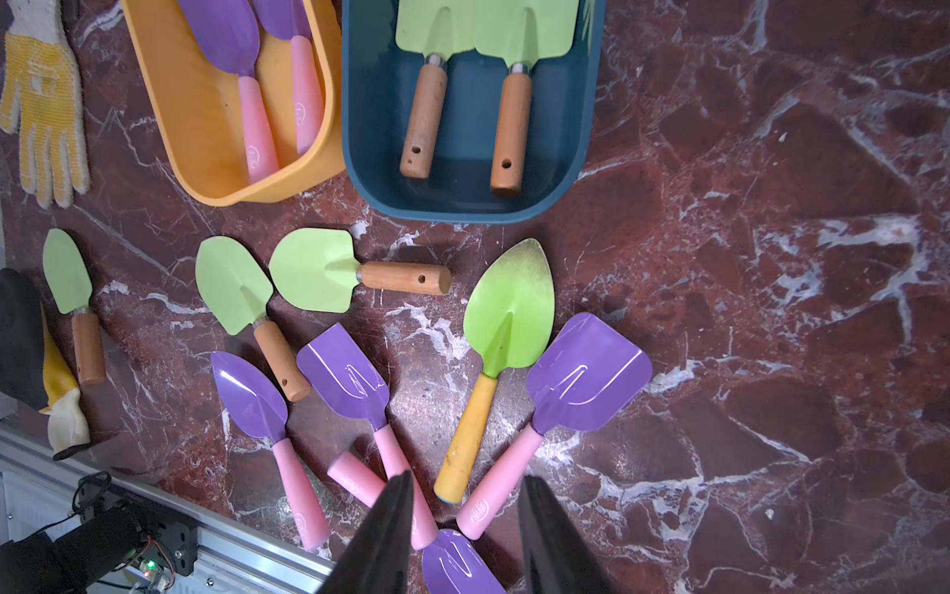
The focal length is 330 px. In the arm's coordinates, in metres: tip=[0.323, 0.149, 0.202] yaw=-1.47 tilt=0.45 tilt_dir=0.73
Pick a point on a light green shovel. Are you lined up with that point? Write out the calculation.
Light green shovel: pixel (509, 312)
Where the gripper would land: (529, 341)
Gap right in the image ≈ -0.017 m
Gap up in the image ≈ 0.022 m
Image right, in the arm's axes = (cos(yaw), sin(yaw)) = (cos(-1.47), sin(-1.47)) = (0.101, -0.995)
Image up, in the arm's axes = (-sin(yaw), cos(yaw)) = (0.995, 0.101)
Move = gap right * image right + gap up * image up = -0.017 * (0.101, -0.995) + 0.022 * (0.995, 0.101) = (0.020, 0.019) m
New position = tip + move = (0.323, 0.149) + (0.020, 0.019) = (0.343, 0.168) m
Length of the move = sqrt(0.020^2 + 0.019^2) = 0.028 m
Lined up (within 0.02 m)? 0.028 >= 0.02, so no
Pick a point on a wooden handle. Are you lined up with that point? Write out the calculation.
Wooden handle: pixel (427, 279)
Where the gripper would land: (529, 341)
Gap right in the image ≈ -0.079 m
Gap up in the image ≈ 0.048 m
Image right, in the arm's axes = (cos(yaw), sin(yaw)) = (cos(-1.47), sin(-1.47)) = (0.101, -0.995)
Image up, in the arm's axes = (-sin(yaw), cos(yaw)) = (0.995, 0.101)
Move = gap right * image right + gap up * image up = -0.079 * (0.101, -0.995) + 0.048 * (0.995, 0.101) = (0.040, 0.083) m
New position = tip + move = (0.323, 0.149) + (0.040, 0.083) = (0.363, 0.232) m
Length of the move = sqrt(0.040^2 + 0.083^2) = 0.092 m
Lined up (within 0.02 m)? 0.092 >= 0.02, so no
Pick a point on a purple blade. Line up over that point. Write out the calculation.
Purple blade: pixel (592, 370)
Where the gripper would land: (529, 341)
Gap right in the image ≈ 0.049 m
Gap up in the image ≈ -0.015 m
Image right, in the arm's axes = (cos(yaw), sin(yaw)) = (cos(-1.47), sin(-1.47)) = (0.101, -0.995)
Image up, in the arm's axes = (-sin(yaw), cos(yaw)) = (0.995, 0.101)
Move = gap right * image right + gap up * image up = 0.049 * (0.101, -0.995) + (-0.015) * (0.995, 0.101) = (-0.010, -0.050) m
New position = tip + move = (0.323, 0.149) + (-0.010, -0.050) = (0.313, 0.099) m
Length of the move = sqrt((-0.010)^2 + (-0.050)^2) = 0.051 m
Already lined up (within 0.02 m)? 0.051 >= 0.02, so no
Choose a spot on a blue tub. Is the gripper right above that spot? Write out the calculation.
Blue tub: pixel (453, 196)
Where the gripper would land: (529, 341)
Gap right in the image ≈ -0.066 m
Gap up in the image ≈ 0.111 m
Image right, in the arm's axes = (cos(yaw), sin(yaw)) = (cos(-1.47), sin(-1.47)) = (0.101, -0.995)
Image up, in the arm's axes = (-sin(yaw), cos(yaw)) = (0.995, 0.101)
Move = gap right * image right + gap up * image up = -0.066 * (0.101, -0.995) + 0.111 * (0.995, 0.101) = (0.104, 0.077) m
New position = tip + move = (0.323, 0.149) + (0.104, 0.077) = (0.427, 0.226) m
Length of the move = sqrt(0.104^2 + 0.077^2) = 0.129 m
Lined up (within 0.02 m)? 0.129 >= 0.02, so no
